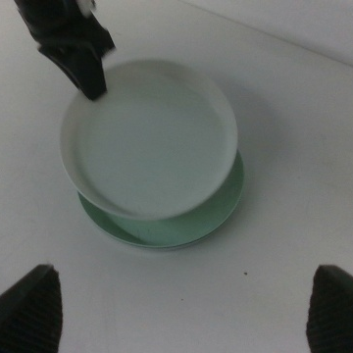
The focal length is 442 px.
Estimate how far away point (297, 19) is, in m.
0.617
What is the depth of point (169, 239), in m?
0.458
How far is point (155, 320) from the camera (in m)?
0.415
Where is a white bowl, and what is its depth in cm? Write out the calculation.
Location: (147, 137)
Edge pixels: (61, 140), (236, 140)
Apparent size = 236 - 61 = 175 px
True size ≈ 18.7 cm
Distance = focal length * true size / apparent size = 442 * 18.7 / 175 = 47.2 cm
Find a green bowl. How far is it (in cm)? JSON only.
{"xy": [182, 230], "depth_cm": 46.4}
